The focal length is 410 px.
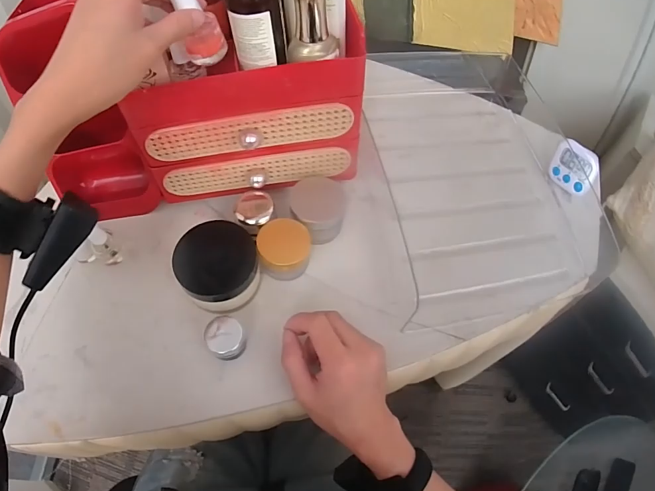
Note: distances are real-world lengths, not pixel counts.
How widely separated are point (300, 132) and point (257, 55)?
0.09m

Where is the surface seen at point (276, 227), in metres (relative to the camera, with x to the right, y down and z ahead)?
(-0.048, -0.017, 0.382)

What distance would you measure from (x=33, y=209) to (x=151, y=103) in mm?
147

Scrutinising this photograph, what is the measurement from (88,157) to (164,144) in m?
0.14

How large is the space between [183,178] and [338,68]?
19.0 centimetres

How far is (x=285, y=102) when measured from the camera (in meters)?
0.33

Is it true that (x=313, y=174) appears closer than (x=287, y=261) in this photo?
No

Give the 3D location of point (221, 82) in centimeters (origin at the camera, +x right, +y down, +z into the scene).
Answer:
(-8.2, -13.4, 30.7)

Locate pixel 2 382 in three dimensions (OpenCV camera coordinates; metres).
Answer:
(-0.202, 0.095, 0.190)

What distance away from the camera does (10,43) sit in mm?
253

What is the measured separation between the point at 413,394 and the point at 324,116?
903 mm

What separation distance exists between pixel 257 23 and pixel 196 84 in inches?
3.00

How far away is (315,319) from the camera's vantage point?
1.067 ft

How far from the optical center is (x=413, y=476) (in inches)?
12.61

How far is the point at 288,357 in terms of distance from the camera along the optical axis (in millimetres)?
330

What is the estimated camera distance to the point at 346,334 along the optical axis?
32.2cm

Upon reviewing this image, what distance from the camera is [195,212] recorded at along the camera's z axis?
0.43 m

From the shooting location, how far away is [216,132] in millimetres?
343

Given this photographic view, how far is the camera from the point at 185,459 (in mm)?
475
